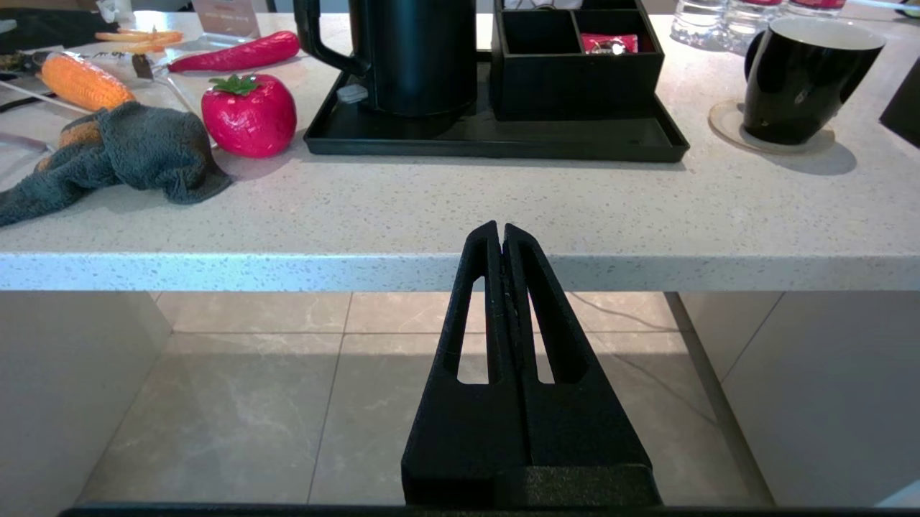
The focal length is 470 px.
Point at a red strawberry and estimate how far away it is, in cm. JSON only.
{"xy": [247, 105], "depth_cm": 39.5}
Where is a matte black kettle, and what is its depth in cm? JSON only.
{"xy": [413, 34], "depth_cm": 45.4}
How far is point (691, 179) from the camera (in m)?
0.426
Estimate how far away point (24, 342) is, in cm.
98.7
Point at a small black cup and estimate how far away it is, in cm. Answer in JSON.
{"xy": [813, 54], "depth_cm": 40.2}
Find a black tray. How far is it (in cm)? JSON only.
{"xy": [637, 135], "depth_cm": 48.1}
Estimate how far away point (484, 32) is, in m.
0.705
